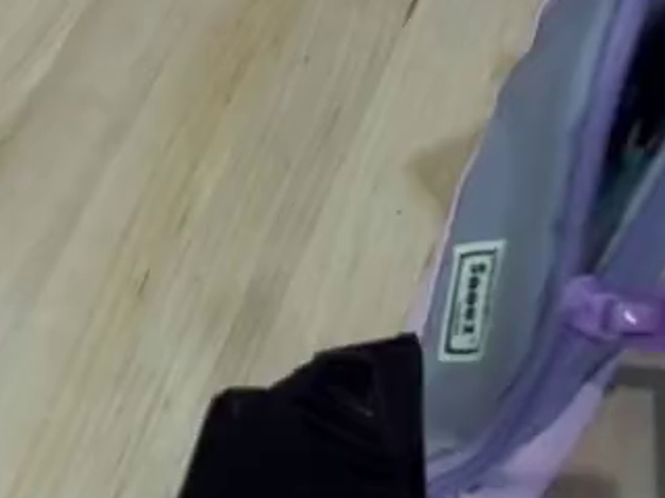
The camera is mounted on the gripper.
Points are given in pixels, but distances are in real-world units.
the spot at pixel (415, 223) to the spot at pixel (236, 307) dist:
8.0 centimeters
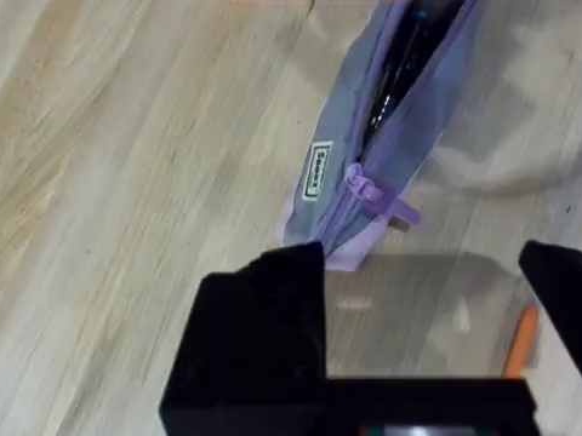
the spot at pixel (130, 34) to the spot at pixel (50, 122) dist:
10.2 centimeters
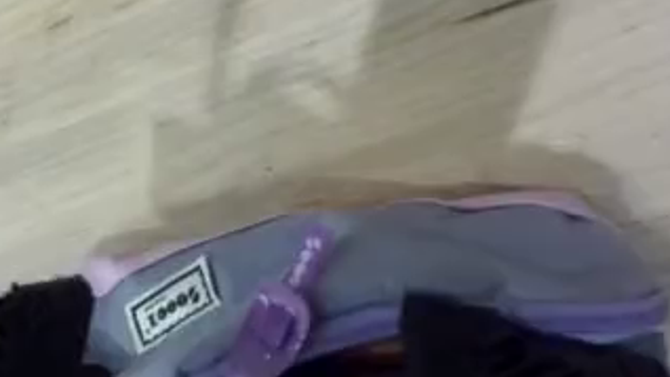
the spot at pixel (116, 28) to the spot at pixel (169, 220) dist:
8.2 centimeters
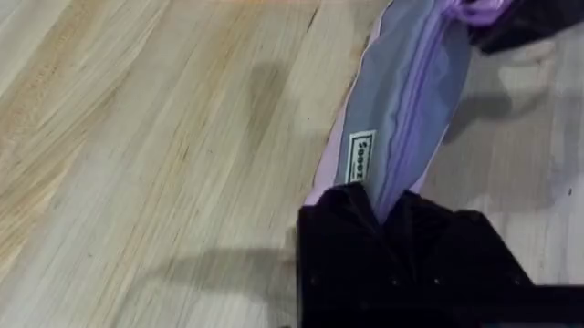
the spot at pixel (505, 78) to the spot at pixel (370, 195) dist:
21.1 centimeters
